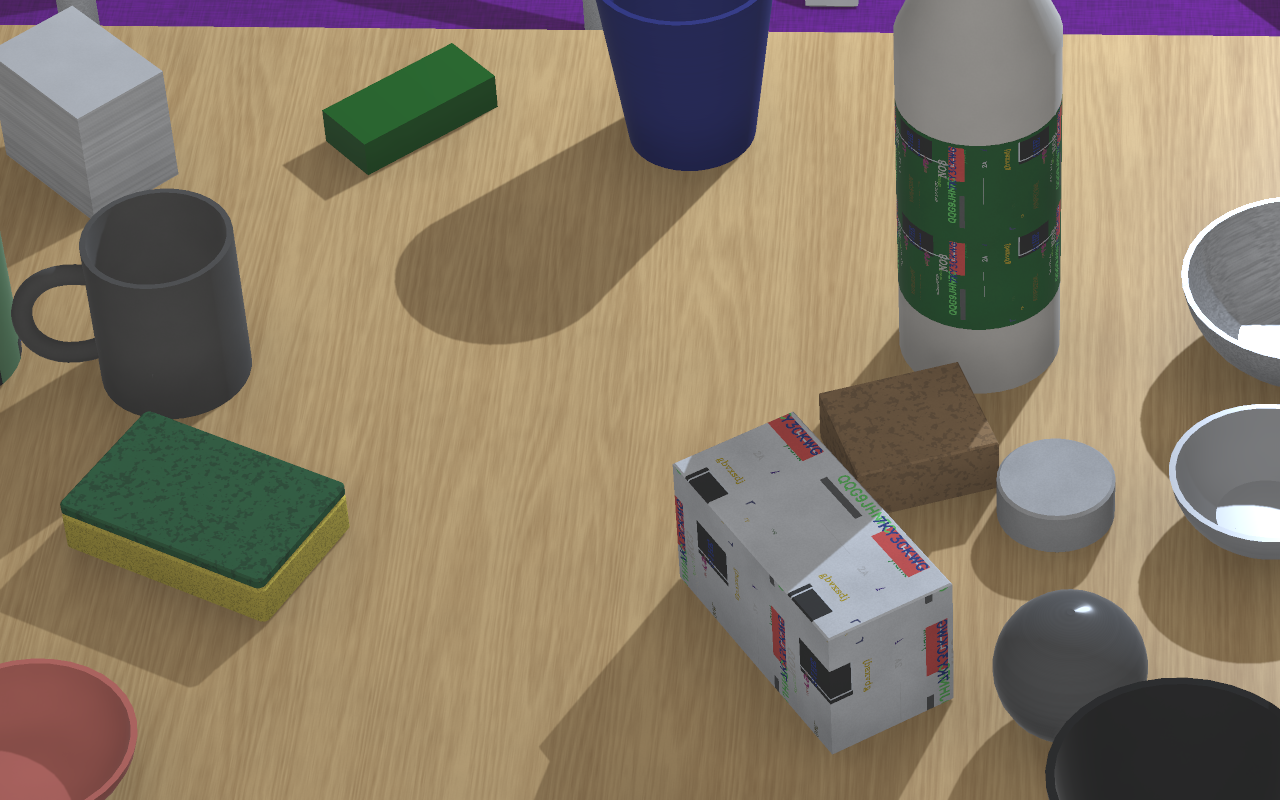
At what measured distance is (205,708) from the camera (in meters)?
2.077

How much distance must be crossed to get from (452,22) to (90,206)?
1.213 meters

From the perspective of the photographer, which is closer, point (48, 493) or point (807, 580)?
point (807, 580)

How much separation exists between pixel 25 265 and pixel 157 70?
116 mm

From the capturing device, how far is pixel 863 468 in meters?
2.127

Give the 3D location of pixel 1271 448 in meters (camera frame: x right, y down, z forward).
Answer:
(0.288, 0.022, 2.145)

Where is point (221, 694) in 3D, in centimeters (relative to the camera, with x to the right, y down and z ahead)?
(-18.6, 13.1, 208.3)

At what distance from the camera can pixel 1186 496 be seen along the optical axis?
2.119 m

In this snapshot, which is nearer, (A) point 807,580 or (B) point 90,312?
(A) point 807,580

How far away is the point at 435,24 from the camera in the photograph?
3514 millimetres

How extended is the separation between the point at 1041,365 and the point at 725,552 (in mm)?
228

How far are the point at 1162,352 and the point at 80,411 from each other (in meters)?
0.512

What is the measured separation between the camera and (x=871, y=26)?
348.4 cm

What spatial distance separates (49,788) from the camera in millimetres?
2041

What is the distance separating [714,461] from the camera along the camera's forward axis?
207.3 cm

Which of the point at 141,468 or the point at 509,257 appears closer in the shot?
the point at 141,468

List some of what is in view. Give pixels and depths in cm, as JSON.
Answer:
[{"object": "box", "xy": [814, 582], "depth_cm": 201.4}]

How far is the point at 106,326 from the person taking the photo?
7.194 ft
